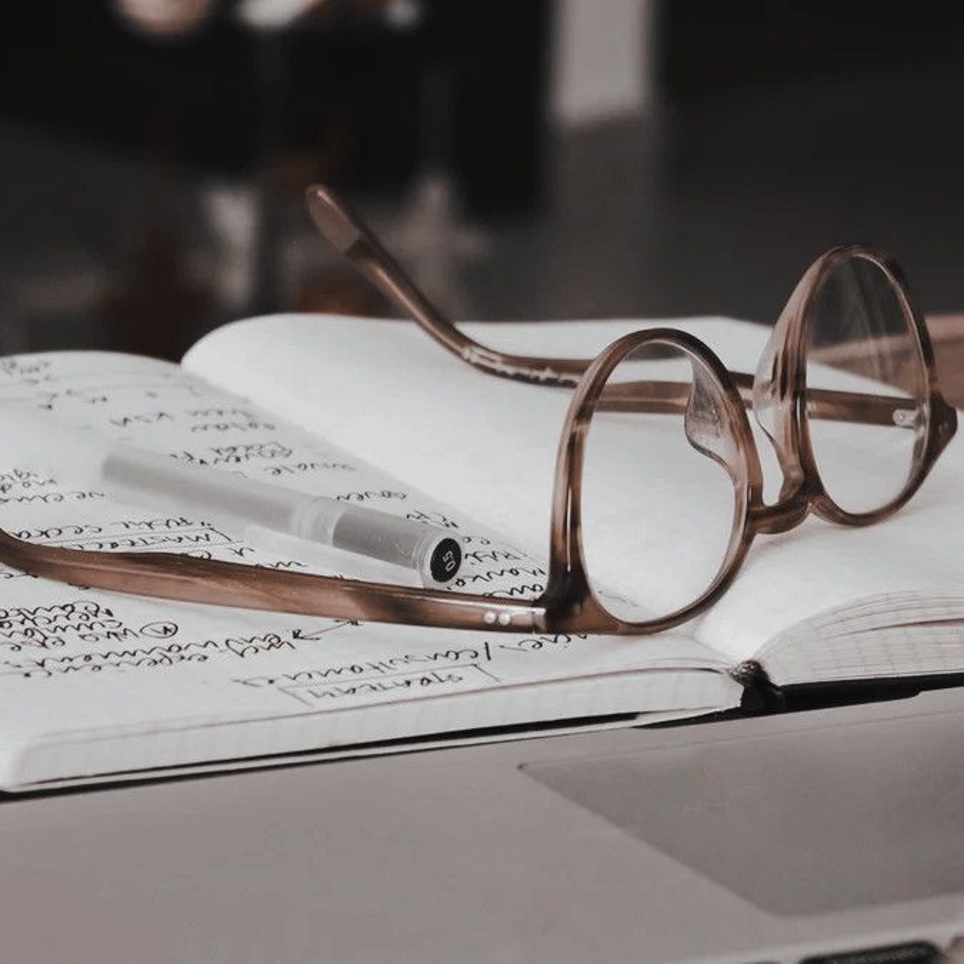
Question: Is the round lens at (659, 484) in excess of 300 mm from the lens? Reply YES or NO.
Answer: YES

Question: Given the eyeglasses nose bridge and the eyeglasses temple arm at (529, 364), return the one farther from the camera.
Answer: My answer is the eyeglasses temple arm.

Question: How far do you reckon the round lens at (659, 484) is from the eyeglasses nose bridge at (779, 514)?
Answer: My estimate is 28 mm.

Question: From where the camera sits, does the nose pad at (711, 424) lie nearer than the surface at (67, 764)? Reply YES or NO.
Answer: NO

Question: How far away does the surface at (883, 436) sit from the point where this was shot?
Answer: Maybe 499 mm.

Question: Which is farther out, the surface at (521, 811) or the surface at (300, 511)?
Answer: The surface at (300, 511) is more distant.

